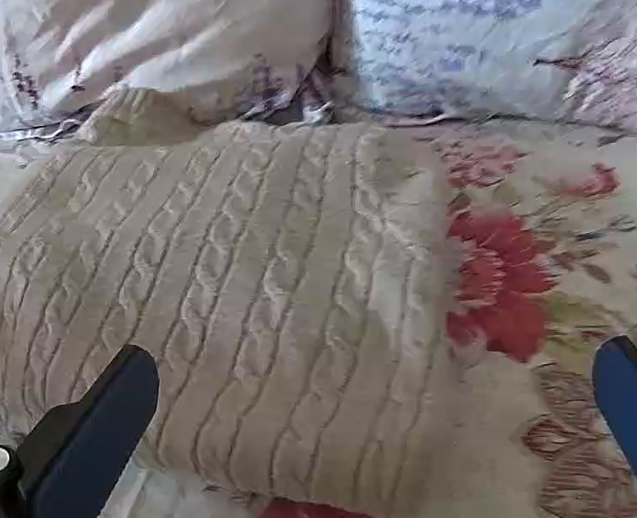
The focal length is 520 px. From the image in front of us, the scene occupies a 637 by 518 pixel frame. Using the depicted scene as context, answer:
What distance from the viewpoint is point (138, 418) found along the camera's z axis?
0.102 metres

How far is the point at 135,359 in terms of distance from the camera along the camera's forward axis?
0.103 m

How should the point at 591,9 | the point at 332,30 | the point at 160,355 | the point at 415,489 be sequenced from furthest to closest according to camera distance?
the point at 332,30
the point at 591,9
the point at 160,355
the point at 415,489

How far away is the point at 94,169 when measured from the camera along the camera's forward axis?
0.851 ft

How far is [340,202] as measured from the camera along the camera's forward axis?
0.231m

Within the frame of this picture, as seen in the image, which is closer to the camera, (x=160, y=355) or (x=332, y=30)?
(x=160, y=355)

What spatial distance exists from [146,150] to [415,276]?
16.3 cm

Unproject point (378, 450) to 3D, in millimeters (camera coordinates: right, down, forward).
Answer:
(16, 57, 148)

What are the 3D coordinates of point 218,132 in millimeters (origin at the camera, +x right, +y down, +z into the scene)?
(-61, -75, 307)

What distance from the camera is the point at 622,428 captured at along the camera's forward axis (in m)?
0.088

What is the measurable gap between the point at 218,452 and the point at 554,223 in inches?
8.59

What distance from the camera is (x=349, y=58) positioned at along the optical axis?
0.358 meters

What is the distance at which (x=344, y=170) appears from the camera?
247 millimetres

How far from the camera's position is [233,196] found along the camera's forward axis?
0.772 feet

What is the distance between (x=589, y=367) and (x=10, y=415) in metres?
0.250

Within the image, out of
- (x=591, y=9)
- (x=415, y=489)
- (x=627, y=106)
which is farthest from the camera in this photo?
(x=627, y=106)

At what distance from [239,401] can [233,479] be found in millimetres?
26

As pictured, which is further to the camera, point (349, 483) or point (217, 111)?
point (217, 111)

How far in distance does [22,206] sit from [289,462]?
185mm

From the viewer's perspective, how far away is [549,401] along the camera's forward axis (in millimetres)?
195

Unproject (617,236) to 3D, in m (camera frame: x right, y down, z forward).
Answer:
(0.167, -0.009, 0.262)

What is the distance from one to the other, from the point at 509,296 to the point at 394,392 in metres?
0.104

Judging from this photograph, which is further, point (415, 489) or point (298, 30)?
point (298, 30)
